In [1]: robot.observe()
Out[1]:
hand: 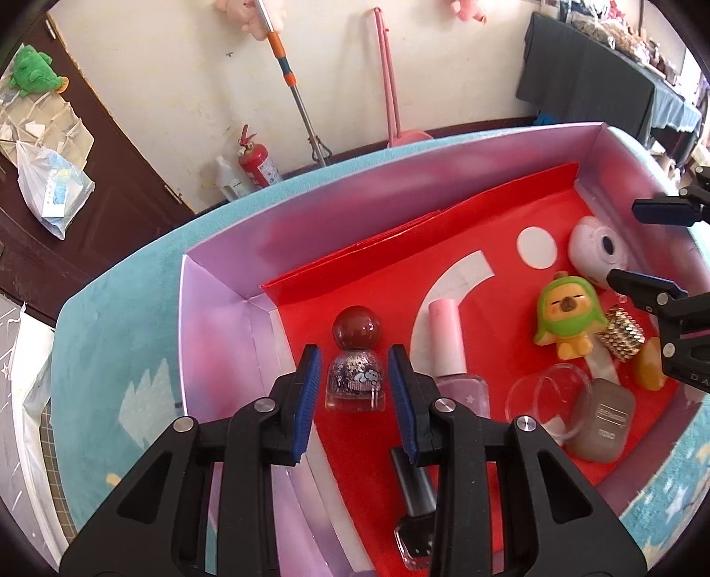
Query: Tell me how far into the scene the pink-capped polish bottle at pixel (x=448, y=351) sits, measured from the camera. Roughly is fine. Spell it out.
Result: thirteen centimetres
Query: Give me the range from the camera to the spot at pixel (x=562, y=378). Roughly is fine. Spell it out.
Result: twelve centimetres
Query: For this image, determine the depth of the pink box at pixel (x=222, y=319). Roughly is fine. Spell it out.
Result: fourteen centimetres
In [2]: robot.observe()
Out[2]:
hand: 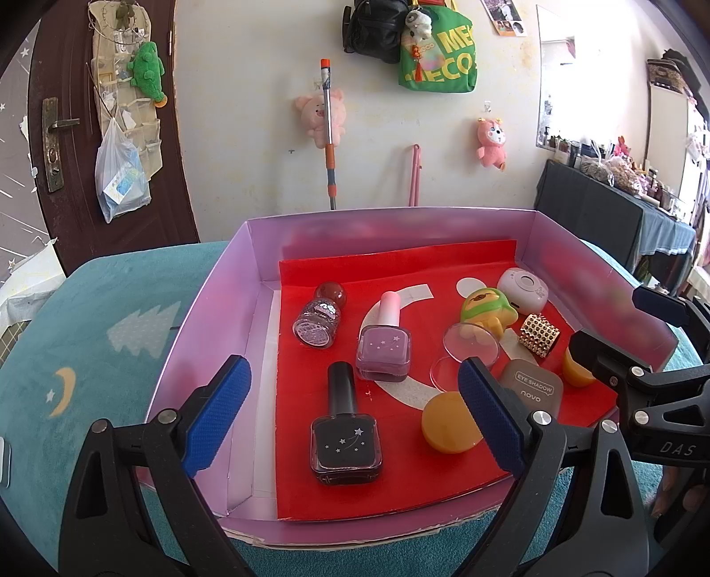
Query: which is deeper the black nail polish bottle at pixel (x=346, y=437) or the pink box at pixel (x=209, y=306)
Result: the pink box
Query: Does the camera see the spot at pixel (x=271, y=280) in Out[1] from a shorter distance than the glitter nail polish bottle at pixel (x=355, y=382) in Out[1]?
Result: no
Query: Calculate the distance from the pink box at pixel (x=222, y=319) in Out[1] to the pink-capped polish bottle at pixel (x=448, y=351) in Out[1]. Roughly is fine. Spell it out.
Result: thirteen centimetres
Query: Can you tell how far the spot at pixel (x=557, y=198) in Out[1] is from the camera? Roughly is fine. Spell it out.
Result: sixteen centimetres
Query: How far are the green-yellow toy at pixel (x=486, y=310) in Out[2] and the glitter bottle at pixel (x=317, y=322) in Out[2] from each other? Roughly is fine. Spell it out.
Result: twelve centimetres
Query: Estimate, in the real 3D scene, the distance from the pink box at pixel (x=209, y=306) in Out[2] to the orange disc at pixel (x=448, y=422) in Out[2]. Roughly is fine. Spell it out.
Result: fifteen centimetres
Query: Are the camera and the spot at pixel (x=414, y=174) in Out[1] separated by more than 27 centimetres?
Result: no
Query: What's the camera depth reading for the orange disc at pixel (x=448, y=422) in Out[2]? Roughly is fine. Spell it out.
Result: twelve centimetres
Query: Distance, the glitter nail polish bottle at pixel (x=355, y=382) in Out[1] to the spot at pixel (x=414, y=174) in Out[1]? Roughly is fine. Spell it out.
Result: eleven centimetres
